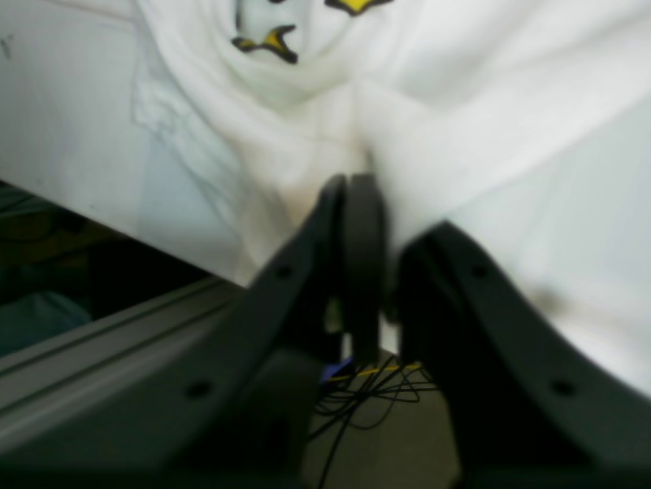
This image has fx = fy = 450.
Q: Is distance camera to point (x=379, y=487) smaller than 48 cm?
(1) No
(2) Yes
A: (1) No
Q: Is distance camera to point (x=99, y=49) smaller than 16 cm?
(1) Yes
(2) No
A: (2) No
Q: Is distance camera to point (x=236, y=206) smaller than 8 cm?
(1) Yes
(2) No
A: (2) No
Q: Is distance camera to point (x=372, y=61) smaller than 20 cm?
(1) No
(2) Yes
A: (2) Yes
Q: Is distance camera to point (x=609, y=129) smaller than 20 cm?
(1) Yes
(2) No
A: (1) Yes
Q: Is distance camera to point (x=642, y=150) smaller than 6 cm?
(1) No
(2) Yes
A: (1) No
Q: Report the depth value at point (x=182, y=43).
(1) 19 cm
(2) 5 cm
(3) 9 cm
(4) 2 cm
A: (1) 19 cm
